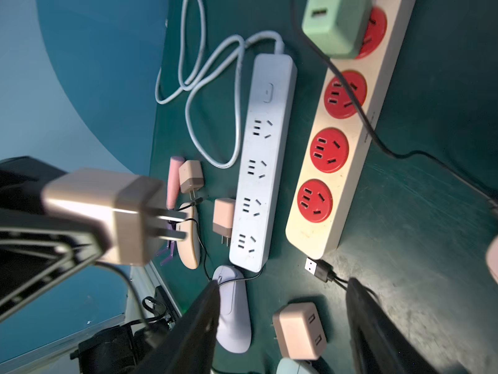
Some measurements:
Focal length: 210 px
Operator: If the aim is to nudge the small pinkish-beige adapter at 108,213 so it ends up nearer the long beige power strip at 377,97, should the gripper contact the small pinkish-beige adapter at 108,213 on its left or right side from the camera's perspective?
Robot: left
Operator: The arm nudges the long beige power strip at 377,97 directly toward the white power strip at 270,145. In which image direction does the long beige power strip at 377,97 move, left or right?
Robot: left
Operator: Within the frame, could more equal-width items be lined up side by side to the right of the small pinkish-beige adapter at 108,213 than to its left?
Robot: yes
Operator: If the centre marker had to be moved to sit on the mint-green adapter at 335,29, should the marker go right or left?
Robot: right
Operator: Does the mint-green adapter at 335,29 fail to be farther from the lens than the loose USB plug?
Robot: yes
